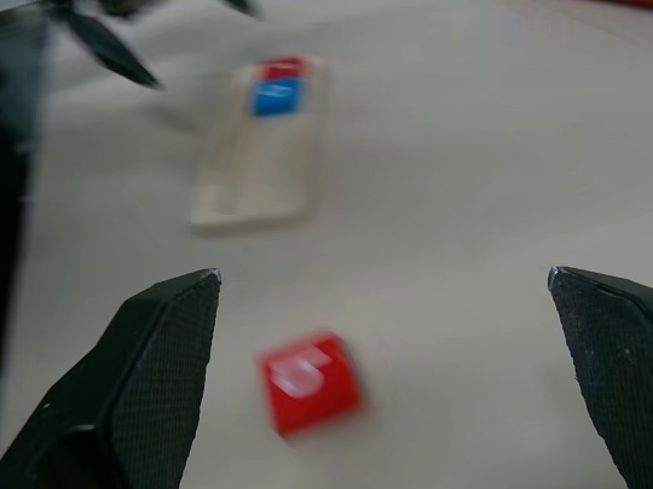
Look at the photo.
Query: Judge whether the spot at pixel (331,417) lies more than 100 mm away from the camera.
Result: Yes
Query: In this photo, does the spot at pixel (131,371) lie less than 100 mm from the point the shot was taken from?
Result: Yes
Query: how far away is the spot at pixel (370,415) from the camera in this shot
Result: 158 mm
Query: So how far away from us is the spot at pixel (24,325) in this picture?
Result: 222 mm
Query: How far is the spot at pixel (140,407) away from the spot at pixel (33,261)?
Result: 228 mm
